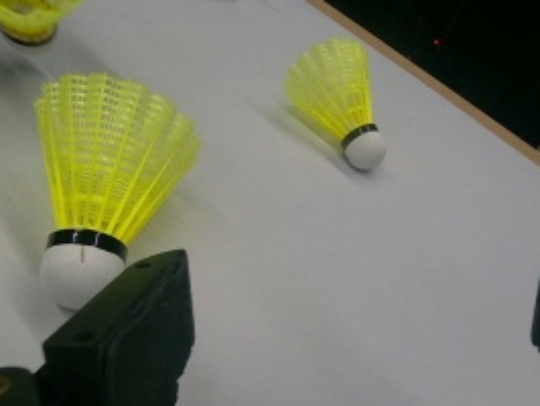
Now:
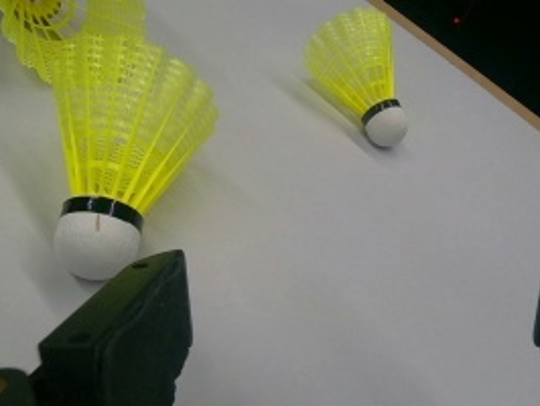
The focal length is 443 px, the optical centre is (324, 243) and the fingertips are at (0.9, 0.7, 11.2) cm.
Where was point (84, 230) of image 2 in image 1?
[69, 262]
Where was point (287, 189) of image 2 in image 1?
[269, 214]
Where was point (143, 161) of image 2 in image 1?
[126, 192]
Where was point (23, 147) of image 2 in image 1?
[9, 181]
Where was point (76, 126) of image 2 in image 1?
[60, 162]
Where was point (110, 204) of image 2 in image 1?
[94, 235]
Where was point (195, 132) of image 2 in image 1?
[177, 163]
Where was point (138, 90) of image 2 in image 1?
[121, 126]
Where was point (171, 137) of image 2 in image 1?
[153, 168]
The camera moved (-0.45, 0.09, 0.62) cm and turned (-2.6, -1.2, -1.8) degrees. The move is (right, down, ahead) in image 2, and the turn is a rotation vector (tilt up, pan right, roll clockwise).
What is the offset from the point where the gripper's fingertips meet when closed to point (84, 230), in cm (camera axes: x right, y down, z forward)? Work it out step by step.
Same point in image 1: (69, 262)
Lens distortion: small
Without the rotation = (69, 262) rotated by (2.6, 1.2, 1.8) degrees = (81, 234)
Shift in y = 234 − 230 = 4 px, too small to triangulate
Depth by eye ≈ 14.1 cm
Right of the camera = (x − centre x) × depth / focal length = (84 − 324) × 14.1 / 443 = -7.6 cm
Down from the camera = (y − centre y) × depth / focal length = (230 − 243) × 14.1 / 443 = -0.4 cm
Offset = (right, down, depth) − fingertips = (-7.6, -0.4, 14.1) − (0.9, 0.7, 11.2) = (-8.5, -1.1, 2.9) cm
Would closing now pinch that exact spot? no
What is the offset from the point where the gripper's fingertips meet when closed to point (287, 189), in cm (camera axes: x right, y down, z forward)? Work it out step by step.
Same point in image 1: (269, 214)
Lens distortion: small
Without the rotation = (269, 214) rotated by (2.6, 1.2, 1.8) degrees = (279, 192)
Shift in x = 279 − 287 = -8 px, too small to triangulate
Depth by eye ≈ 23.0 cm
Right of the camera = (x − centre x) × depth / focal length = (287 − 324) × 23.0 / 443 = -1.9 cm
Down from the camera = (y − centre y) × depth / focal length = (189 − 243) × 23.0 / 443 = -2.8 cm
Offset = (right, down, depth) − fingertips = (-1.9, -2.8, 23.0) − (0.9, 0.7, 11.2) = (-2.8, -3.5, 11.8) cm
Would closing now pinch that exact spot? no
